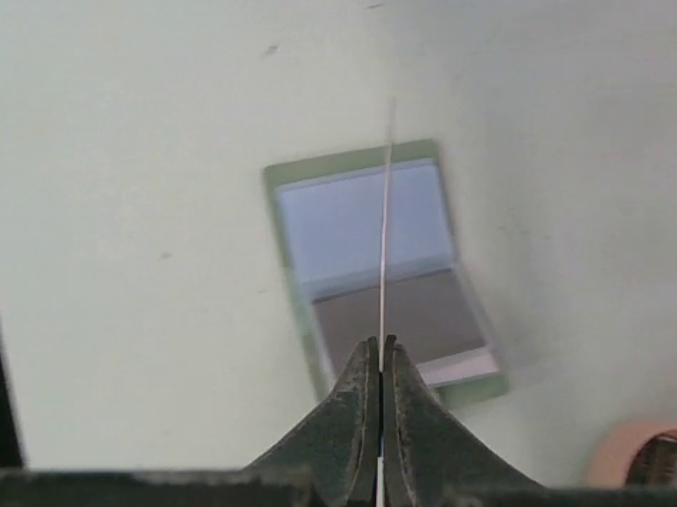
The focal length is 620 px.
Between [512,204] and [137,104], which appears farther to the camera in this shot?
[512,204]

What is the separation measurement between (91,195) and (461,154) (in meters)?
0.212

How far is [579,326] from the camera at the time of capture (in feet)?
1.220

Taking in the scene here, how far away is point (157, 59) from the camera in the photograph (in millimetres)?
357

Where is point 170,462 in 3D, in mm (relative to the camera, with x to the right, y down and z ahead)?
(-88, 110, 326)

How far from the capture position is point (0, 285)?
0.327 meters

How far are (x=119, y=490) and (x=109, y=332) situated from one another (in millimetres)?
319

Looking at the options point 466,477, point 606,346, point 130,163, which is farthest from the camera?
point 606,346

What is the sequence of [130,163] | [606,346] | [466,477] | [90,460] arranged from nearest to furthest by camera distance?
[466,477]
[90,460]
[130,163]
[606,346]

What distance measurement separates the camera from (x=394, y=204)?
14.08 inches

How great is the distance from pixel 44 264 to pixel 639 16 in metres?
0.404

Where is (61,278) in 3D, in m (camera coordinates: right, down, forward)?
(-0.143, 0.013, 0.332)

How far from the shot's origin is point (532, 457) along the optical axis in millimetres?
355

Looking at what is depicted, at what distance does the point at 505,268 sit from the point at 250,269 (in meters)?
0.152

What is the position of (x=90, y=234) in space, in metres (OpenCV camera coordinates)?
(-0.131, -0.010, 0.337)

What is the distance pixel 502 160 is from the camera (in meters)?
0.380

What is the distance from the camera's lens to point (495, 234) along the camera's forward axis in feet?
1.222

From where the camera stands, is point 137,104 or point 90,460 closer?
point 90,460

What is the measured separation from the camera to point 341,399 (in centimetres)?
10.4

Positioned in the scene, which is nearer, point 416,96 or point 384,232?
point 384,232

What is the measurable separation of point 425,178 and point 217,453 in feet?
0.641

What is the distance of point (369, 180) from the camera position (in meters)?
0.361
